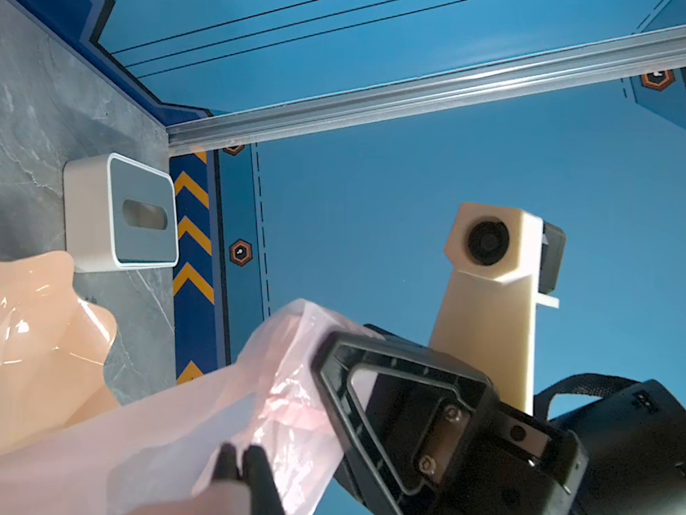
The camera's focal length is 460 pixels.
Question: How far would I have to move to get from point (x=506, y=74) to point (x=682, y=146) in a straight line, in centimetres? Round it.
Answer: Approximately 26 centimetres.

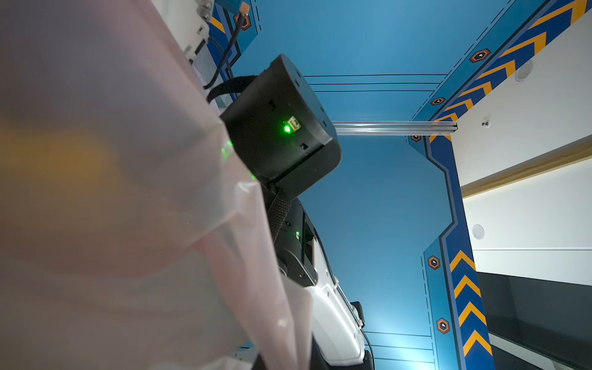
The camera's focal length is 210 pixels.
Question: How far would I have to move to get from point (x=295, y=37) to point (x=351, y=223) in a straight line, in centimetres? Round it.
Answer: Approximately 65 centimetres.

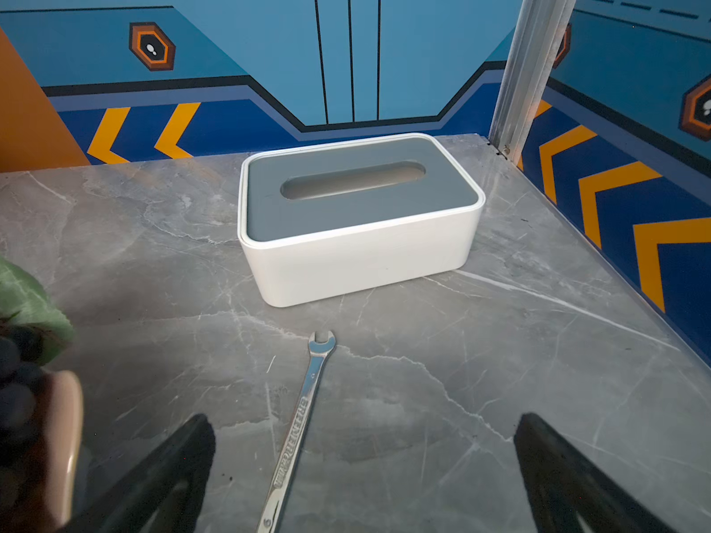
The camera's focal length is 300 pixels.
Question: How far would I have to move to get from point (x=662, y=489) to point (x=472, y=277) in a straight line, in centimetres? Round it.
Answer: Approximately 15 centimetres.

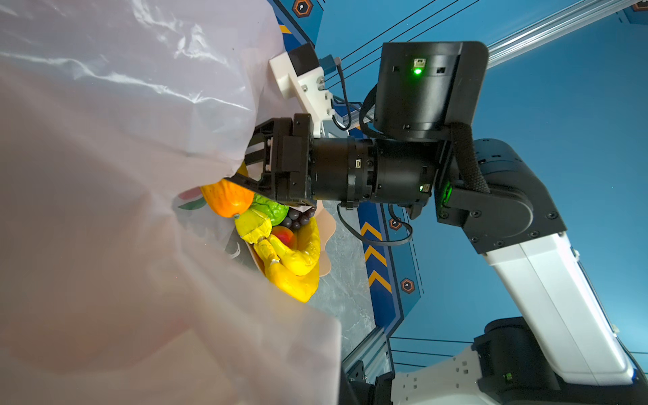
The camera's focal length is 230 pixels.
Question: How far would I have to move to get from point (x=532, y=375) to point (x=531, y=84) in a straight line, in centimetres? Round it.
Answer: Approximately 73 centimetres.

